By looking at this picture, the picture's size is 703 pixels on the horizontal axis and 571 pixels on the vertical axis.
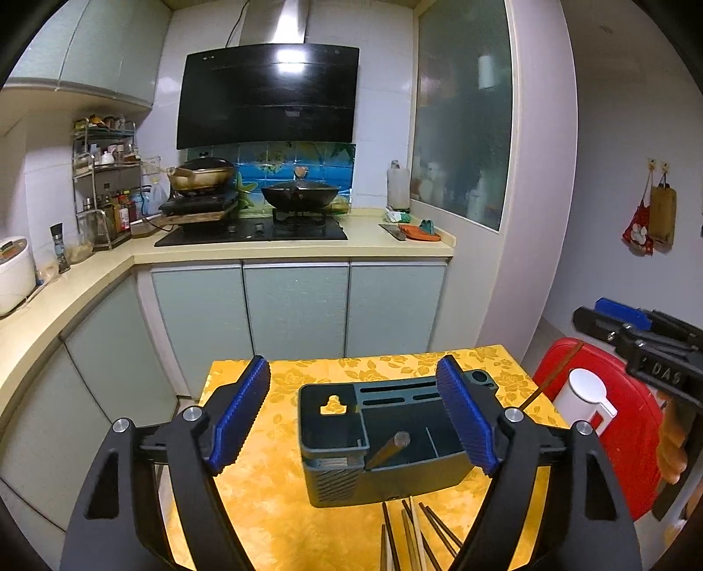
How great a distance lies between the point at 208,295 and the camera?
86.6cm

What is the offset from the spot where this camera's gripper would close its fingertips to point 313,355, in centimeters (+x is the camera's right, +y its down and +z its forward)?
(-15.2, 22.0, 93.4)

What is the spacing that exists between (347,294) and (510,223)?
600mm

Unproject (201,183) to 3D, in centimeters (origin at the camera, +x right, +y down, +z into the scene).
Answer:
(-56.9, -41.3, 86.0)

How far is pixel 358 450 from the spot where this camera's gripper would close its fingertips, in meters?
0.113

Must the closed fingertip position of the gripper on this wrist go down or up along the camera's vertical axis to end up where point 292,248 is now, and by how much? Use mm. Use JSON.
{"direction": "up", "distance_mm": 175}

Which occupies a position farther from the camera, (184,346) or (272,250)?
(184,346)

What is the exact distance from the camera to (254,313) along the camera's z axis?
3.067 ft

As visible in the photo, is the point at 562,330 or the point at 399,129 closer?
the point at 399,129

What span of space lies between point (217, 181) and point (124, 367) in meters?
0.775

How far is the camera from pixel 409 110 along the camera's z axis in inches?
47.18

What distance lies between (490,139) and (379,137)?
0.711 meters

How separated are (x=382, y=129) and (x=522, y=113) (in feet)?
2.796

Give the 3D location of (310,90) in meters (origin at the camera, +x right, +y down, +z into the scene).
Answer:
(-0.181, -0.912, 0.969)

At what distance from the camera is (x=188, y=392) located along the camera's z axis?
3.467 ft

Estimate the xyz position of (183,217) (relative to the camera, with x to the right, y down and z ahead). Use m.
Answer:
(-0.613, -0.272, 0.832)

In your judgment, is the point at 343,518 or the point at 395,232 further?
the point at 395,232

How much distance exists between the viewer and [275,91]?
93.9 cm

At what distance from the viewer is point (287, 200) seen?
95.7 cm

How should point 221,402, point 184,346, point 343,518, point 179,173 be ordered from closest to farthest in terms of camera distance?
point 221,402 < point 343,518 < point 179,173 < point 184,346

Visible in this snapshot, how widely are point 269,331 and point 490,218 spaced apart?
0.867 m

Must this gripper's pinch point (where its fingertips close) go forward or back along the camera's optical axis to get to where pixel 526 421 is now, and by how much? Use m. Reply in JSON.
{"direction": "back", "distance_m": 0.063}

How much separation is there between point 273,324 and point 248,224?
0.446m

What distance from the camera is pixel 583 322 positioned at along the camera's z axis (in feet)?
0.452

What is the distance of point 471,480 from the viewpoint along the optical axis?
0.950 ft

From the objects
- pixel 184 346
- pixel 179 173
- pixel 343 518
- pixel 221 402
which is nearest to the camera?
pixel 221 402

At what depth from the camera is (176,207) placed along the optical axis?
2.724ft
